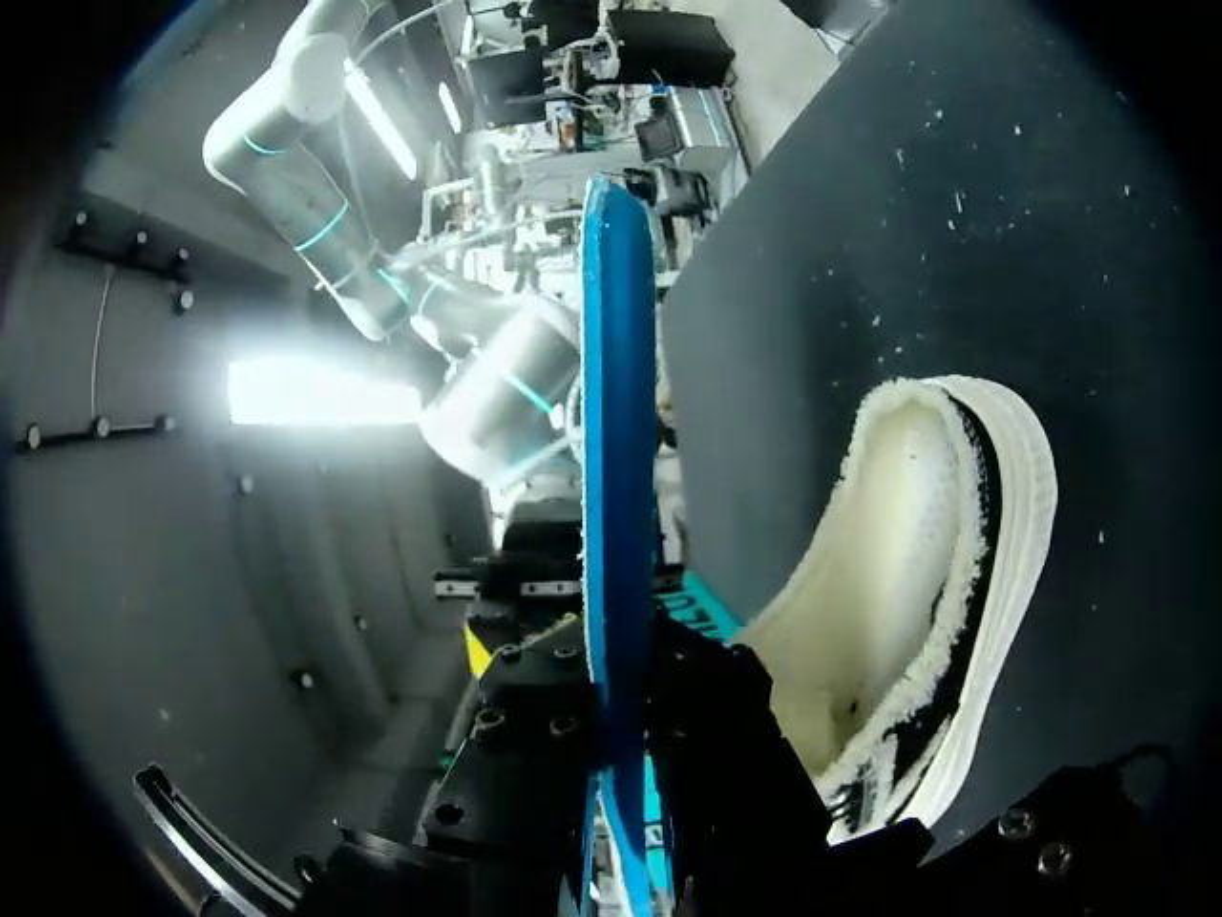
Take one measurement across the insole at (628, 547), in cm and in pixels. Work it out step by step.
True size ≈ 1.4 cm
Endpoints: (584, 547), (657, 547)
Apparent size = 657 - 584 = 73 px
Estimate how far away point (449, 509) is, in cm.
477.6
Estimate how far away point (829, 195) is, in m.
0.16
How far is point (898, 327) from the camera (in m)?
0.14
